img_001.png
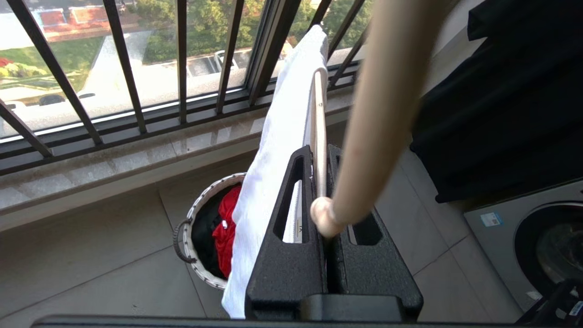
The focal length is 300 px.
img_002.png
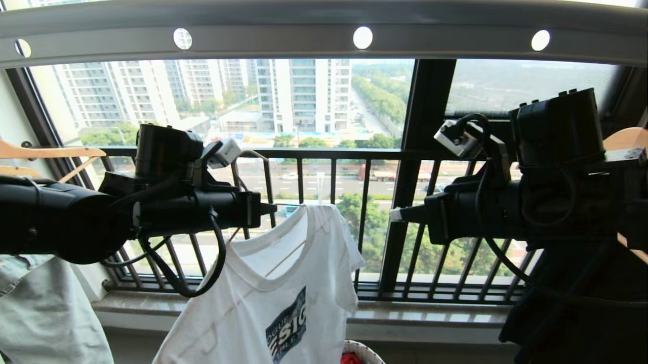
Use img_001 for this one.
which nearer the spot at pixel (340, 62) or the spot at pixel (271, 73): The spot at pixel (271, 73).
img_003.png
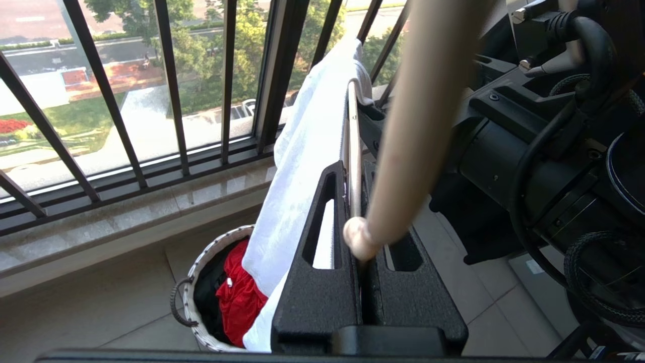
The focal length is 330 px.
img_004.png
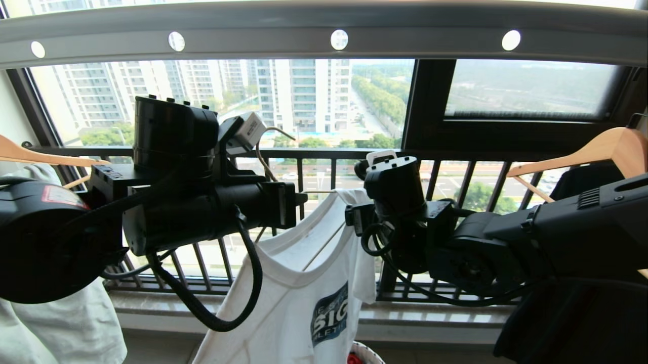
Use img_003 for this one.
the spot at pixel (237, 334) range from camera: 77 cm.
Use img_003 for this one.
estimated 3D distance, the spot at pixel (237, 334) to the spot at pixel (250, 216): 42 cm.
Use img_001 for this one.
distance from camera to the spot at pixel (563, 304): 44 cm.
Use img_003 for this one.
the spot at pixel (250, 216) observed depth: 111 cm.
